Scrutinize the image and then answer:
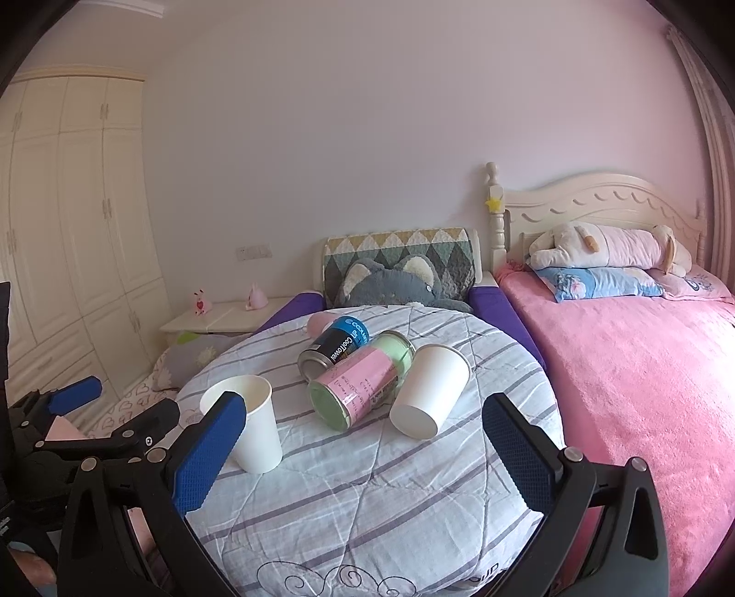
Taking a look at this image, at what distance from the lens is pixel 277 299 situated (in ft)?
5.17

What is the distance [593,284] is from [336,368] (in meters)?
1.08

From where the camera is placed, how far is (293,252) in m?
1.48

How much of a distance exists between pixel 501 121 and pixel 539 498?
1.47 metres

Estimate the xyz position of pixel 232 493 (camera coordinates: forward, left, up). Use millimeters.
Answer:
(217, 128, -175)

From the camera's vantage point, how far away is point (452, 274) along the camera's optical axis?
112.2 centimetres

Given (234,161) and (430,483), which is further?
(234,161)

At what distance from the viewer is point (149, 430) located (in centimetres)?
11.0

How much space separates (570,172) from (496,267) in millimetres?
668

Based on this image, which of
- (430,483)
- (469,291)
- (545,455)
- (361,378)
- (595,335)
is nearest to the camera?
(545,455)

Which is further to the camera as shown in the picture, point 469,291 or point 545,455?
point 469,291

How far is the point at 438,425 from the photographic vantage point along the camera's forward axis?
24.4 cm

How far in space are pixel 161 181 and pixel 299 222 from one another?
1191mm

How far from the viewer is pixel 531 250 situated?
3.525 ft

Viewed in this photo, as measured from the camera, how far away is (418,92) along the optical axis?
101.2 centimetres

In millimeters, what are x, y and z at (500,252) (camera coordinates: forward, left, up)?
(1193, -647, 295)

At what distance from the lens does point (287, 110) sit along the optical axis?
3.820 ft

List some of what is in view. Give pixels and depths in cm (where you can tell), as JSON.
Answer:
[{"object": "pink-and-green can", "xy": [363, 381], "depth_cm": 29.9}, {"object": "pink bed", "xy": [643, 368]}, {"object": "blue-and-black can", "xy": [336, 345], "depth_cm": 37.9}]
